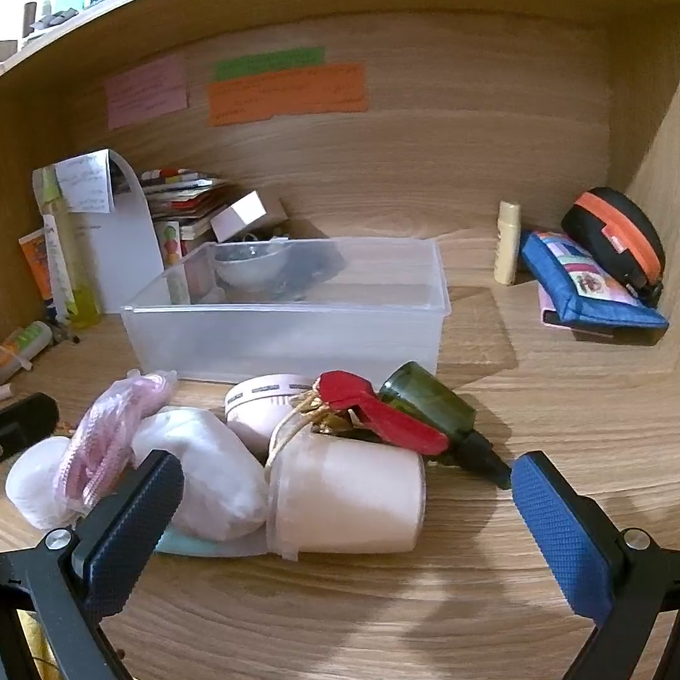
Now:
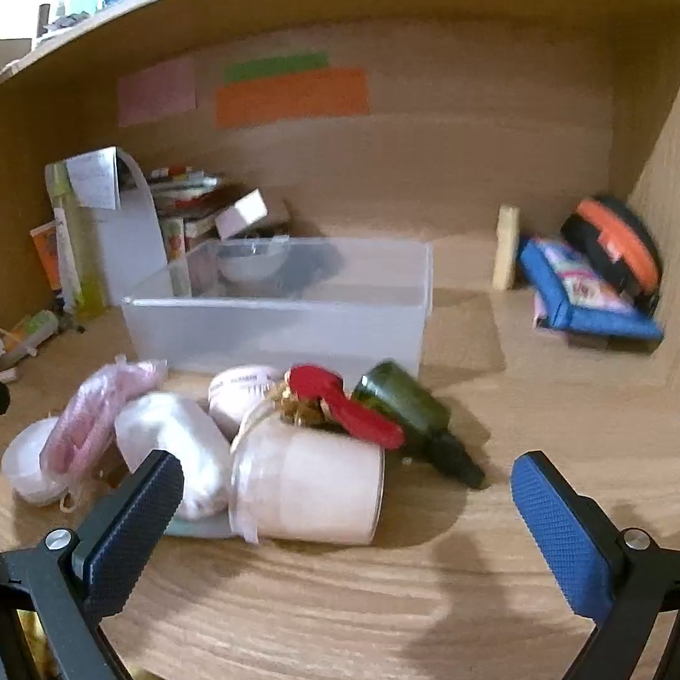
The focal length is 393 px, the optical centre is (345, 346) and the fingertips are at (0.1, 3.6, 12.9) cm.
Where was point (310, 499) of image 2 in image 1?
[351, 512]
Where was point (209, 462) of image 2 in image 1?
[241, 481]
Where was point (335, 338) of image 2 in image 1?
[348, 340]
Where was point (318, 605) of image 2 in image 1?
[360, 617]
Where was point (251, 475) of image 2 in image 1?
[289, 493]
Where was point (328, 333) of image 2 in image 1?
[340, 335]
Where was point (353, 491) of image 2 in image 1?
[395, 499]
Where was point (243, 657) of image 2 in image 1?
[290, 679]
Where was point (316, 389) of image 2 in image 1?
[350, 397]
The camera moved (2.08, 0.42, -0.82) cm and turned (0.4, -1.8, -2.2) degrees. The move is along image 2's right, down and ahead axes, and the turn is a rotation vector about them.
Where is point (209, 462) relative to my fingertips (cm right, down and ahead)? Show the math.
In image 1: (241, 481)
Lens distortion: too large to triangulate
Estimated depth: about 16.3 cm
Right of the camera: about -6.1 cm
Down from the camera: about 5.2 cm
Offset = (right, down, depth) - fingertips = (-6.1, 5.2, 16.3) - (0.1, 3.6, 12.9) = (-6.2, 1.6, 3.4) cm
Would closing now pinch that exact spot? no
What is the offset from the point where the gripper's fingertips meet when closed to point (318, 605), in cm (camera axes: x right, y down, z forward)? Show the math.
In image 1: (360, 617)
Lens distortion: too large to triangulate
Estimated depth: about 15.9 cm
Right of the camera: about -1.3 cm
Down from the camera: about 12.5 cm
Offset = (right, down, depth) - fingertips = (-1.3, 12.5, 15.9) - (0.1, 3.6, 12.9) = (-1.4, 8.9, 3.0) cm
Would closing now pinch that exact spot? no
